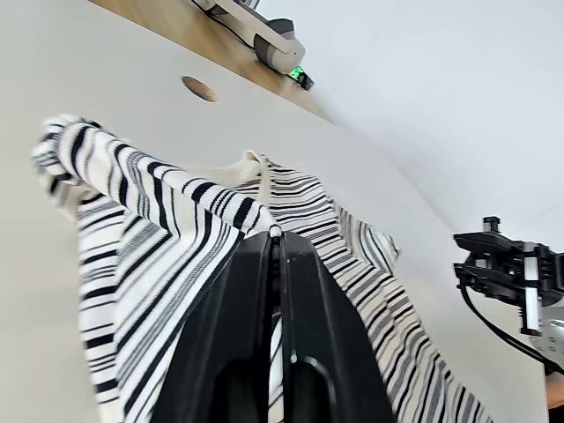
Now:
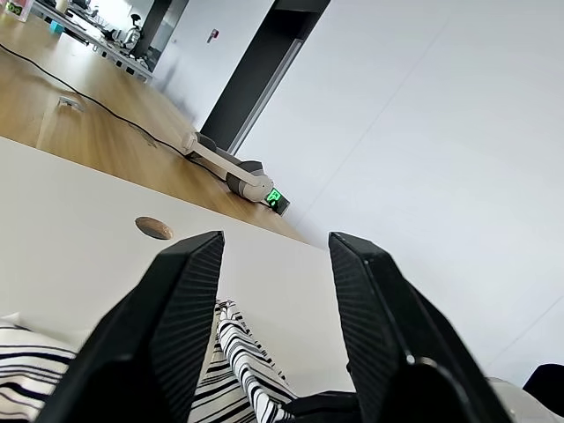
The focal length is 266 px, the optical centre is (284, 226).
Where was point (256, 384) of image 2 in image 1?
moved
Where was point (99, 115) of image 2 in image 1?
out of view
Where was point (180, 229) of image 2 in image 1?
[221, 93]
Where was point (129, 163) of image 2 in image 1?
[156, 16]
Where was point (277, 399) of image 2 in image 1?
moved
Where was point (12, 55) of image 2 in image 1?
out of view
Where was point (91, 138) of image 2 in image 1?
out of view
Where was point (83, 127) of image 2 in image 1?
out of view
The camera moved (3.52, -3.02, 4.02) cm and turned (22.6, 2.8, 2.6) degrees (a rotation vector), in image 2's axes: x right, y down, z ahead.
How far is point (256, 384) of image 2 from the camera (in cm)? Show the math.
In image 1: it moved, so can't triangulate
Estimated depth ≈ 19.4 cm
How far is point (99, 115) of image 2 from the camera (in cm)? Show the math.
In image 1: out of view, so can't triangulate
Estimated depth ≈ 59.0 cm
